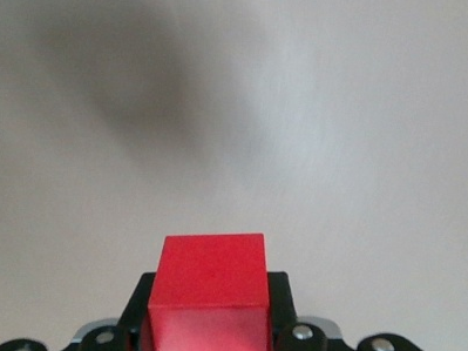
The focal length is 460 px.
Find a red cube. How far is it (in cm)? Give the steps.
Position in the image: (209, 308)
Edge pixels: (150, 314), (269, 310)
Apparent size = √((269 − 150)² + (314 − 310)²) = 119 px
Real size ≈ 3.3 cm
Depth = focal length × real size / apparent size = 460 × 3.3 / 119 = 12.8 cm
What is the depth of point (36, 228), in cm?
28.9
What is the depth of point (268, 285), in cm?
14.6
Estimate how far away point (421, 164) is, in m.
0.295
